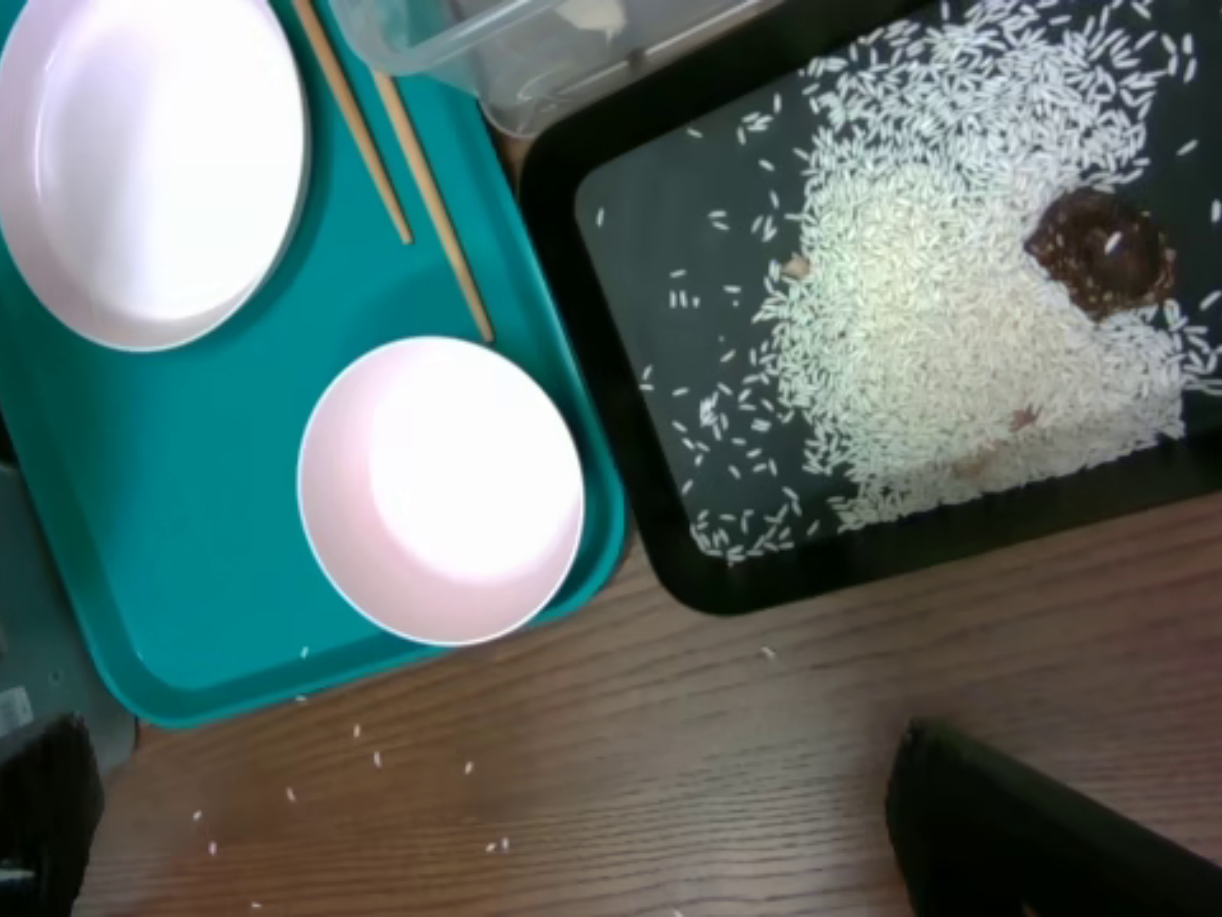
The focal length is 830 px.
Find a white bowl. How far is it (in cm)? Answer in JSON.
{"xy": [441, 492], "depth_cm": 36.3}
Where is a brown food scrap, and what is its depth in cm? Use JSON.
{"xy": [1098, 245], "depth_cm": 26.6}
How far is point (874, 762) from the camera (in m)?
0.317
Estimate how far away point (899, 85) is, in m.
0.282
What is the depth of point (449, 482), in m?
0.361
